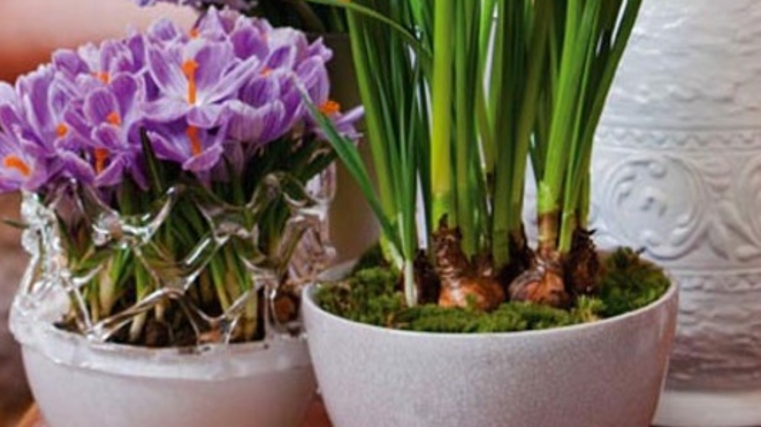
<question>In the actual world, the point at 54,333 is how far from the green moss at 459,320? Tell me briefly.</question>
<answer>That's roughly 0.26 m.</answer>
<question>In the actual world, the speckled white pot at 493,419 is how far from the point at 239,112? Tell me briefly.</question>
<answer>That's roughly 0.25 m.</answer>
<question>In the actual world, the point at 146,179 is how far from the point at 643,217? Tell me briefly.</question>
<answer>That's roughly 0.34 m.</answer>
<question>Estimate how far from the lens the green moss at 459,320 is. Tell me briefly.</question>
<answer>I'd estimate 2.11 m.</answer>
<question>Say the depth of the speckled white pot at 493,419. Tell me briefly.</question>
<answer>About 2.07 m.</answer>
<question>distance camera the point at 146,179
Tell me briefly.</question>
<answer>The point at 146,179 sits about 2.17 m away.</answer>
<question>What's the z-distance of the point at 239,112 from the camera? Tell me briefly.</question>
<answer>2.17 m.</answer>
